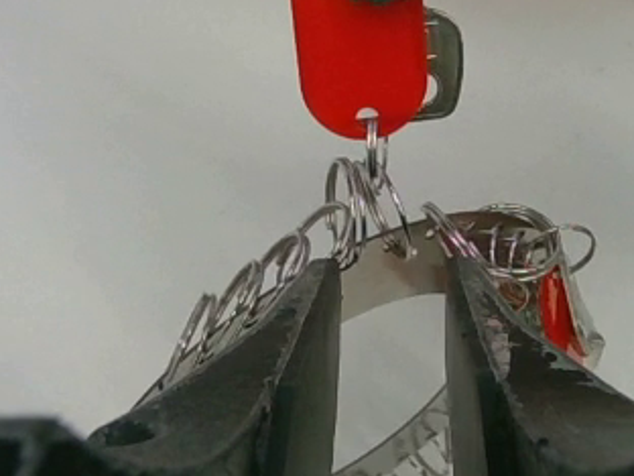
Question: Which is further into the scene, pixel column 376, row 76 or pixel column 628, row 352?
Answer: Pixel column 628, row 352

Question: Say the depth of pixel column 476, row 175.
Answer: 38.4 cm

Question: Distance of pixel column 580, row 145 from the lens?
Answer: 38.2 cm

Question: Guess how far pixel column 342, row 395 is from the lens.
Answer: 33.3 cm

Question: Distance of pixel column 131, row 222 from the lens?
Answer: 40.6 cm

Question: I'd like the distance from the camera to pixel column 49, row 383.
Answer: 36.3 cm

